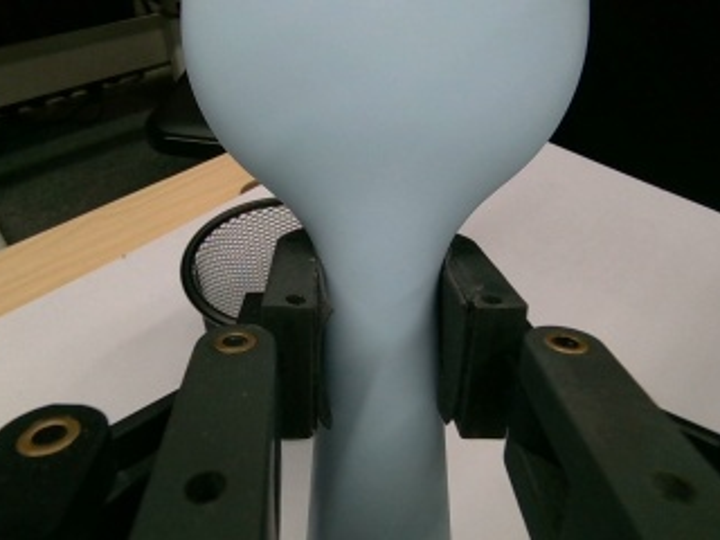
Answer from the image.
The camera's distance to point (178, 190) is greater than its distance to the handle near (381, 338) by 14.3 inches.
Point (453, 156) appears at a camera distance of 3.5 inches.
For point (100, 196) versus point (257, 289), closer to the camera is point (257, 289).
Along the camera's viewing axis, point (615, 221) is 16.5 inches out.
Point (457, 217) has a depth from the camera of 3.8 inches.
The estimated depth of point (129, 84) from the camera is 78.6 inches.
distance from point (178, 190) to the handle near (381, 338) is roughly 16.2 inches
